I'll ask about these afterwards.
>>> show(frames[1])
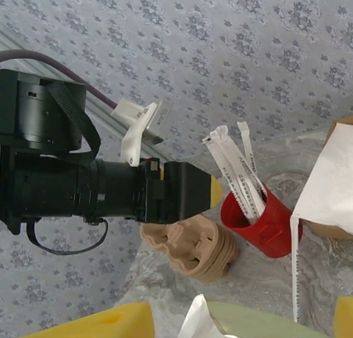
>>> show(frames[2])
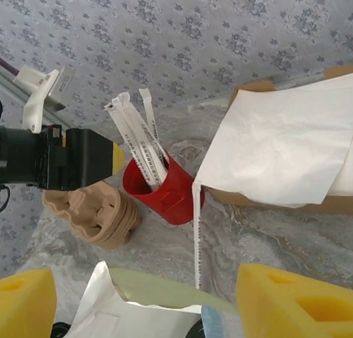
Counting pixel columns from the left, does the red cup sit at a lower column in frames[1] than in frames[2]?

no

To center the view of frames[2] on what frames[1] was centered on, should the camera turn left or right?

left

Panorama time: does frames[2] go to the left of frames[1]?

no

